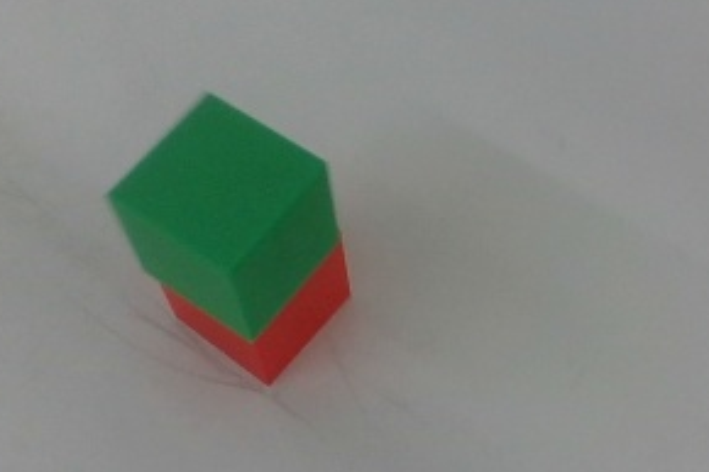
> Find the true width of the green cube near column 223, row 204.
roughly 6.8 centimetres
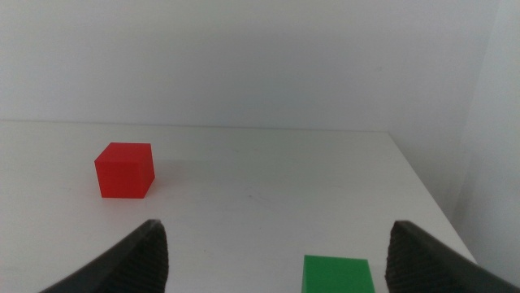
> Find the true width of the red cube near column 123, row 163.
roughly 7.0 centimetres
